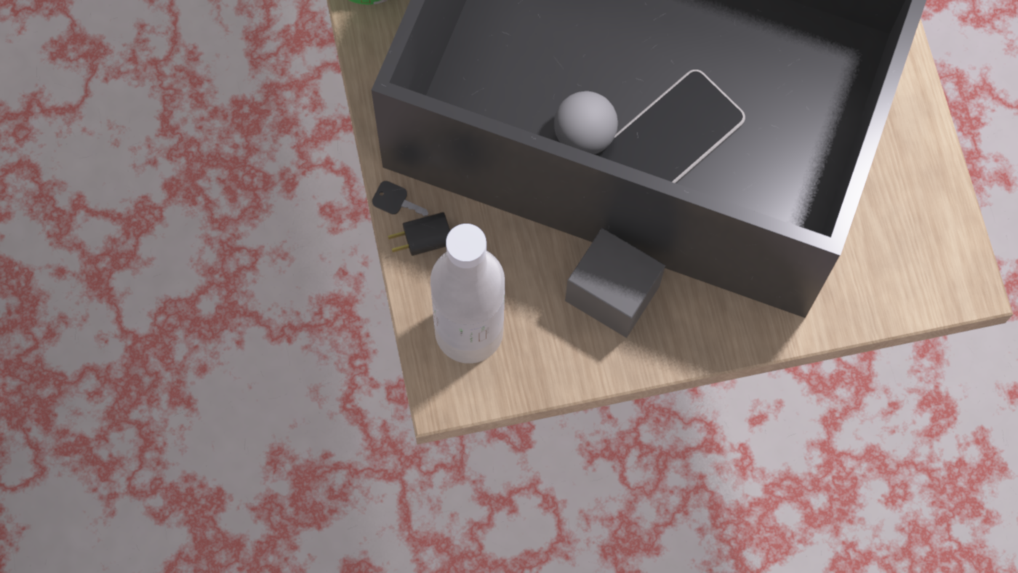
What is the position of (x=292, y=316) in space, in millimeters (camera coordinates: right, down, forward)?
(-298, 42, 2552)

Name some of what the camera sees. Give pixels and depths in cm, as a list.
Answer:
- phone [677, 129]: 166.9 cm
- key [394, 199]: 165.4 cm

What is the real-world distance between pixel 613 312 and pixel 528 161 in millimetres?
154

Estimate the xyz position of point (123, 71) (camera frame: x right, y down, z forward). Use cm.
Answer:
(-55.5, -30.9, 266.4)

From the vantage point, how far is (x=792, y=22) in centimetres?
171.3

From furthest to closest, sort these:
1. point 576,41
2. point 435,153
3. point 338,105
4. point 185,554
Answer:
point 338,105, point 185,554, point 576,41, point 435,153

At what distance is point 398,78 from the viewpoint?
1.539 meters

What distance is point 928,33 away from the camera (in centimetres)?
269.6

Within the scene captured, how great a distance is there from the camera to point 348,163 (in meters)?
2.623

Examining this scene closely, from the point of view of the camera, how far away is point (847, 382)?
2.531m

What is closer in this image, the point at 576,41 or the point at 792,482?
the point at 576,41

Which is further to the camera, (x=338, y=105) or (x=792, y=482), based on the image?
(x=338, y=105)

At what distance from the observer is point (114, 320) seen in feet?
8.358

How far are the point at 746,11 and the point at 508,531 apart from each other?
3.185 feet

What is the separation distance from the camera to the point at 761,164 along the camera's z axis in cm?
166.8

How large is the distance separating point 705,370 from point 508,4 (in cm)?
39.0

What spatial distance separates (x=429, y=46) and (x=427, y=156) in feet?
0.329

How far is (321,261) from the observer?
8.455 feet
